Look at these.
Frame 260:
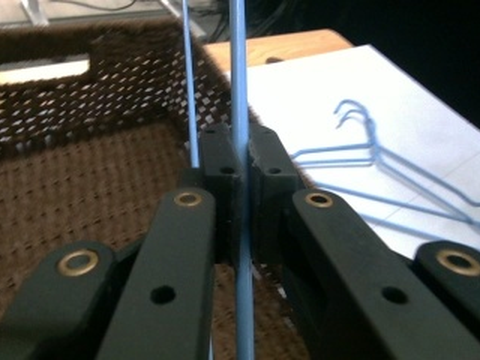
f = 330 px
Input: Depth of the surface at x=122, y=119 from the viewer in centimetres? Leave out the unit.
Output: 35.5
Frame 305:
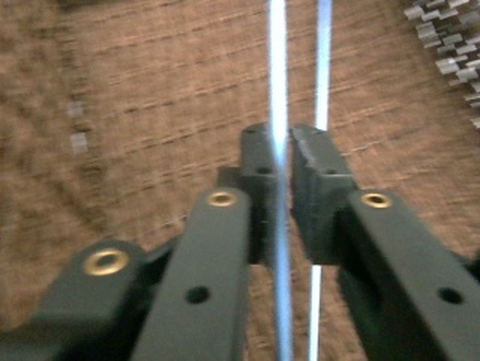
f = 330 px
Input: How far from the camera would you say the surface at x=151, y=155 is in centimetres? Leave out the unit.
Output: 19.5
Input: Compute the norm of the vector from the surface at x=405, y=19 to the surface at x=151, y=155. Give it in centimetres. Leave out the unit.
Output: 21.3
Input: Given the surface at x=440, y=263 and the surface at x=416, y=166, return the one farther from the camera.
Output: surface at x=416, y=166
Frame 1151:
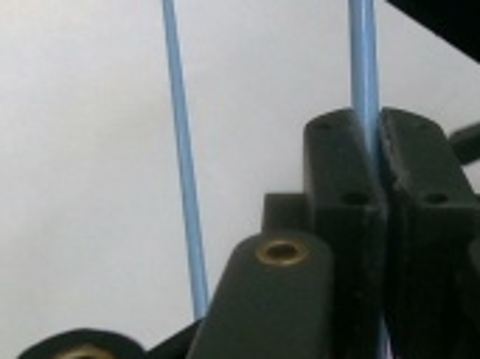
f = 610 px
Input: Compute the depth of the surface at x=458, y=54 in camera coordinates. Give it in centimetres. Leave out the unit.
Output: 53.1
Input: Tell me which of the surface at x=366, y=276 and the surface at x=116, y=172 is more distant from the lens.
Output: surface at x=116, y=172
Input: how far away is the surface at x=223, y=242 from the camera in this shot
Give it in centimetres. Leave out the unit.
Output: 34.1
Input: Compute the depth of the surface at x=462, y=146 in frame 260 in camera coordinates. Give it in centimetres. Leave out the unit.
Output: 56.9
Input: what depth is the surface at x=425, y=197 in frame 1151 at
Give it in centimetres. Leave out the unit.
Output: 8.5
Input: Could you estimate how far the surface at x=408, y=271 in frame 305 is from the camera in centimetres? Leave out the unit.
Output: 5.7
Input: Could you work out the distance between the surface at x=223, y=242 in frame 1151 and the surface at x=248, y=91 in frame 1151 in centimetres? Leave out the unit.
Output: 13.4
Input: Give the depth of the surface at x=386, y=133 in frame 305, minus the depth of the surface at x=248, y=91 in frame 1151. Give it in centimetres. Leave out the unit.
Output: -22.6
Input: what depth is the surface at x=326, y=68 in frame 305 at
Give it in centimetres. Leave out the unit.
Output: 22.2
